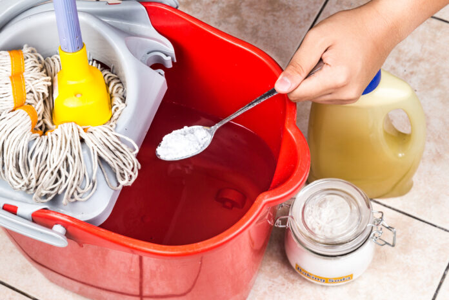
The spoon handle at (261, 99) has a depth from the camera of 851 mm.
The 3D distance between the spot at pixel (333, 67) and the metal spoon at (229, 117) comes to 124 mm.
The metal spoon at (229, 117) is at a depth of 886 mm.
